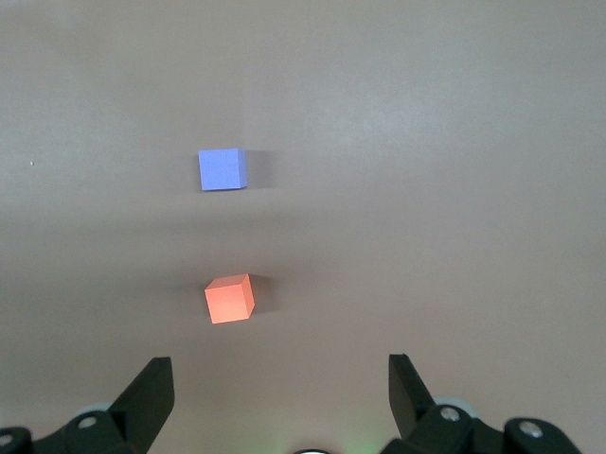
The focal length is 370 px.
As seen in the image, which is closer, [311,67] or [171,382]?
[171,382]

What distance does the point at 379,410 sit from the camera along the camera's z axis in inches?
27.14

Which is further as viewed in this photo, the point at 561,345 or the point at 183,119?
the point at 561,345

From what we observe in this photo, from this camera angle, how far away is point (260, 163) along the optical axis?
0.610m

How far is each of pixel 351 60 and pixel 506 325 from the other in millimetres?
529

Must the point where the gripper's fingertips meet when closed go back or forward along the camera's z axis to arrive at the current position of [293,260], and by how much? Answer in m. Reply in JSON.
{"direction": "forward", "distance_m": 0.477}

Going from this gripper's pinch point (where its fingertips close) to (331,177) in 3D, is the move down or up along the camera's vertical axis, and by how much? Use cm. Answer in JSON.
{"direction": "up", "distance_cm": 14.5}

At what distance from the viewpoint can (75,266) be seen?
657 mm

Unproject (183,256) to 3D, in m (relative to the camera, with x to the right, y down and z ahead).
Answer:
(-0.215, 0.050, 0.646)

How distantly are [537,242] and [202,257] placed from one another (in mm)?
577

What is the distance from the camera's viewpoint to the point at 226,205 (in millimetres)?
626

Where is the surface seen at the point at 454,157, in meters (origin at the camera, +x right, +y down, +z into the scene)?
(0.245, -0.116, 0.597)

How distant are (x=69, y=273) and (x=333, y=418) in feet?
1.837

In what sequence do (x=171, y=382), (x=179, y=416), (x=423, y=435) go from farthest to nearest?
(x=179, y=416)
(x=171, y=382)
(x=423, y=435)

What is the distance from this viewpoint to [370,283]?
0.643 meters

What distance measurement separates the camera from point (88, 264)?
655 mm

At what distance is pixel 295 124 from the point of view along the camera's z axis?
23.46 inches

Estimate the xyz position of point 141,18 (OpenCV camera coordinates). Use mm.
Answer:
(-259, -332, 573)

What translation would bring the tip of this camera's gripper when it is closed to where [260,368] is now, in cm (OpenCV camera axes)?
(-7.2, 20.2, 51.8)

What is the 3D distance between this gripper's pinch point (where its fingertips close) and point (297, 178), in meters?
0.471

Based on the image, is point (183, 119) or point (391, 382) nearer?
point (391, 382)

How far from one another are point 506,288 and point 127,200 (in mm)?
675

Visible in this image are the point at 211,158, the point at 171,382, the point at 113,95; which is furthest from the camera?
the point at 113,95

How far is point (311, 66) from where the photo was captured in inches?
22.75

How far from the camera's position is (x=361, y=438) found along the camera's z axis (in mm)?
702

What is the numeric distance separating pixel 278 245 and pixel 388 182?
21.4 centimetres

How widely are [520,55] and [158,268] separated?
69.1 centimetres
